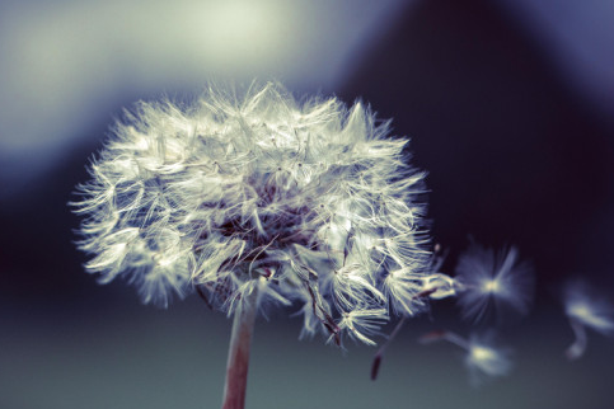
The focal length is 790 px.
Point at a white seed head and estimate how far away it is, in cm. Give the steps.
Location: (261, 208)
Edge pixels: (83, 186), (423, 234)
Span in pixels = sqrt((423 - 83)^2 + (234 - 186)^2) = 343 px
Real span ≈ 4.0 cm
Depth = focal length * real span / span in pixels = 790 * 4.0 / 343 = 9.2 cm
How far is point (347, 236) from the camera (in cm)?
8.9
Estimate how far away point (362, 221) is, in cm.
9.2
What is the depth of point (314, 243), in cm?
8.9
